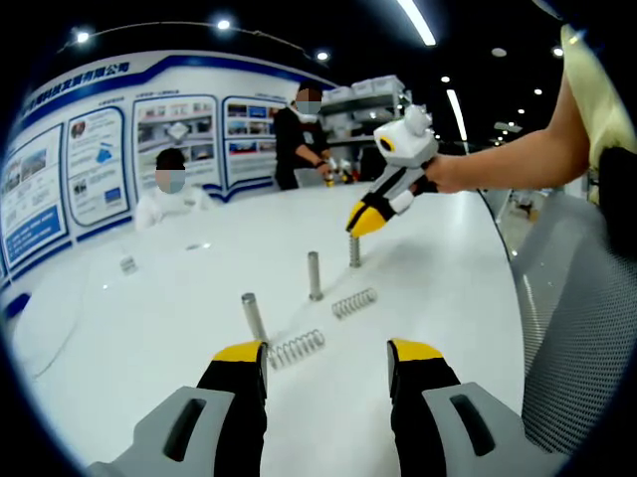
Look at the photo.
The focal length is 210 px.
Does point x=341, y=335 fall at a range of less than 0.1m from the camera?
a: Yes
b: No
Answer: b
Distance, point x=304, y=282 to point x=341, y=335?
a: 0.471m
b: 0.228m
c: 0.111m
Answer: c
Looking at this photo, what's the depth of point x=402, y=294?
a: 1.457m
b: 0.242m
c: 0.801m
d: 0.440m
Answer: b
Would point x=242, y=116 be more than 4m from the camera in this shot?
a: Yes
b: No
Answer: b
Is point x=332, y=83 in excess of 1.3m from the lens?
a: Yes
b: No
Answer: a
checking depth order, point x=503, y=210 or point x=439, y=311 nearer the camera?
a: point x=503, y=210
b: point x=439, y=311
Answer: b
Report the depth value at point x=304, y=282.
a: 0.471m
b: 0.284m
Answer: b
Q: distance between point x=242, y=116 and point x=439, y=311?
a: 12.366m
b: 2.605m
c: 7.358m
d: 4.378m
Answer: b
